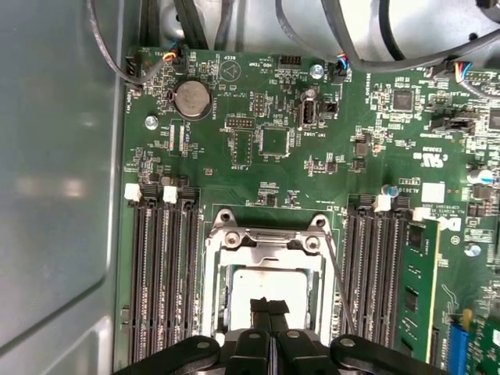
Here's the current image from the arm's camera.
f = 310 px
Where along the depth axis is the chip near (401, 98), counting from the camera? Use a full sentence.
The picture puts the chip near (401, 98) at a depth of 7.1 inches.
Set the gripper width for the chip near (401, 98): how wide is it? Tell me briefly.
The chip near (401, 98) is approximately 0.5 inches in width.
